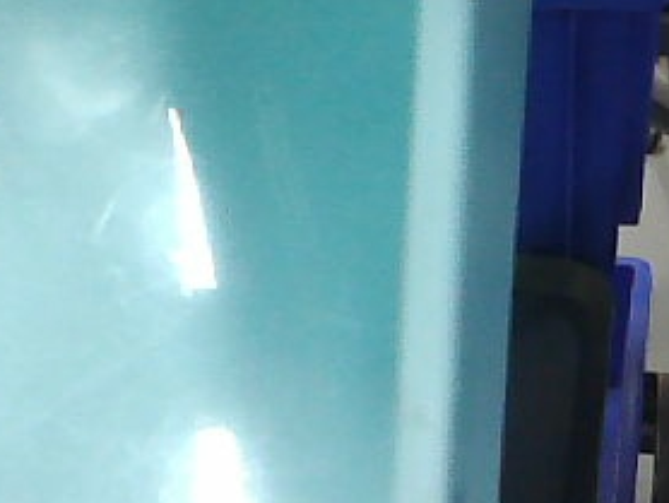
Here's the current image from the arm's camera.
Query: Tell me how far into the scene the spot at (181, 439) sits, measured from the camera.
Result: 0.226 m
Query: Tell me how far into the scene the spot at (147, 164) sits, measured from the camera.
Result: 0.239 m
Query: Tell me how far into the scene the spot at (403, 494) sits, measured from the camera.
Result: 0.105 m
